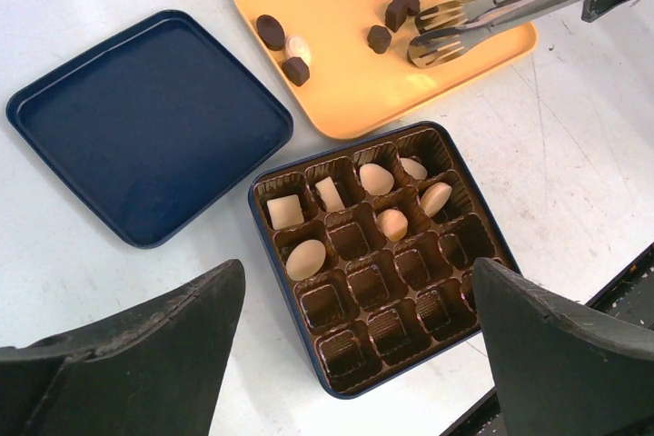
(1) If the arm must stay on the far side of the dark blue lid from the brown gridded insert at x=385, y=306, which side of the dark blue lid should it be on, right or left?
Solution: left
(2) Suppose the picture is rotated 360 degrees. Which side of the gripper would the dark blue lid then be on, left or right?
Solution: left
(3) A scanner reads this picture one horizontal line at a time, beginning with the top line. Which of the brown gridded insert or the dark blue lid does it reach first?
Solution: the dark blue lid
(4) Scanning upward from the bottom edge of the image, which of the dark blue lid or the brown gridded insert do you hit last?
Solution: the dark blue lid
